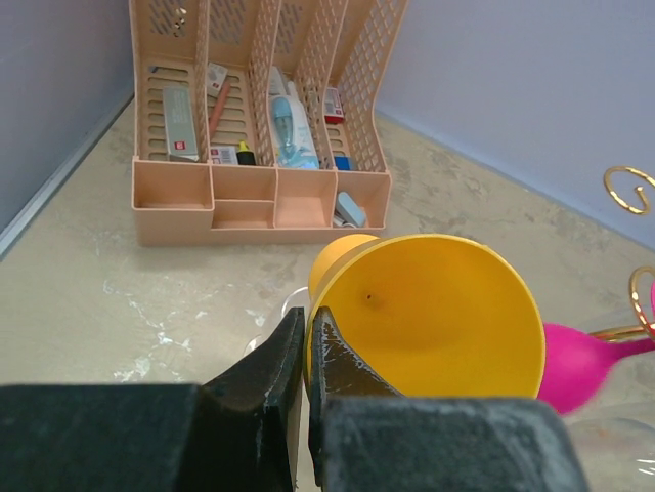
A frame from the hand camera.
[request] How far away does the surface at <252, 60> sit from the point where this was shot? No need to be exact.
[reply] 24 in
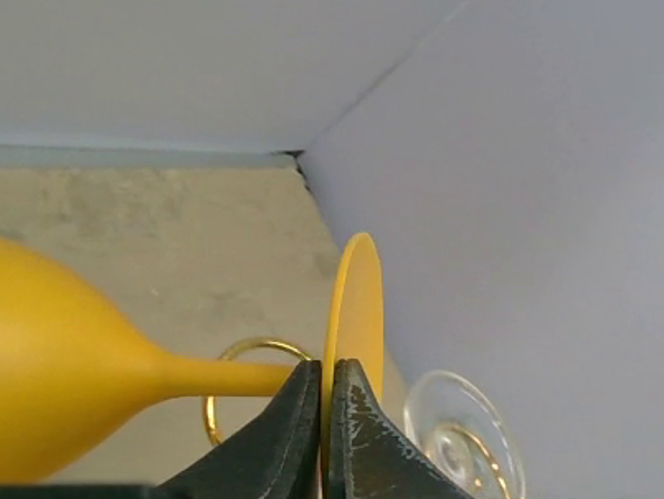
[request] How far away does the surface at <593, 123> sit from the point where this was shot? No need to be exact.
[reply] 27 in
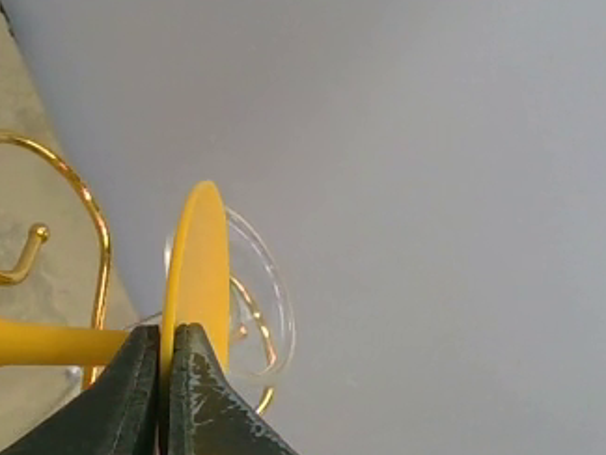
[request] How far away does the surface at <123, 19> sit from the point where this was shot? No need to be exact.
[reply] 31 in
